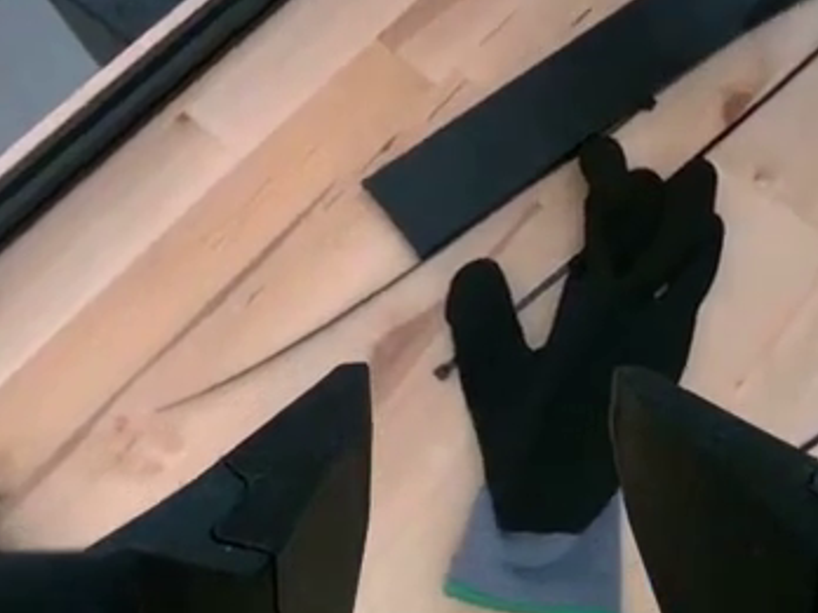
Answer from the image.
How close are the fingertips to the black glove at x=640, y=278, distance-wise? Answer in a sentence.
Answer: The gap between the jaw tips and the black glove is about 27.0 cm.
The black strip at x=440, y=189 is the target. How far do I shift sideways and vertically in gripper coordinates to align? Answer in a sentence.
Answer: The sideways and vertical offset from the gripper's axis to the black strip at x=440, y=189 is 0.6 cm left and 3.9 cm down.
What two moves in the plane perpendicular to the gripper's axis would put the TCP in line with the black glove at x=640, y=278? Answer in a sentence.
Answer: In the gripper's own frame, pointing the fingers straight at the black glove at x=640, y=278 calls for a shift of 8.9 cm right and 7.2 cm down.
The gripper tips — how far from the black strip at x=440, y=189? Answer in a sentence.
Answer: The black strip at x=440, y=189 is located 29.0 cm from the end effector's fingertips.
